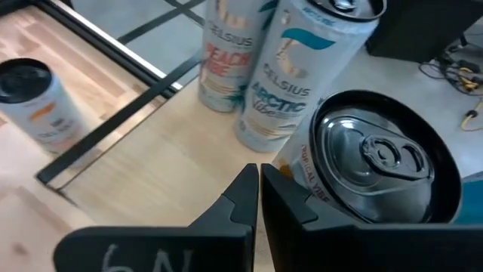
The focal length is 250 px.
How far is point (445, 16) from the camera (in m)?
1.747
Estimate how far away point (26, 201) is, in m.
0.314
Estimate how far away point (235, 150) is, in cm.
24.6
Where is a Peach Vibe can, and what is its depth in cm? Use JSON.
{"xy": [226, 52], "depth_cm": 19.2}
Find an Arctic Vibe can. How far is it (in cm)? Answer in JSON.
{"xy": [303, 75], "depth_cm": 15.2}
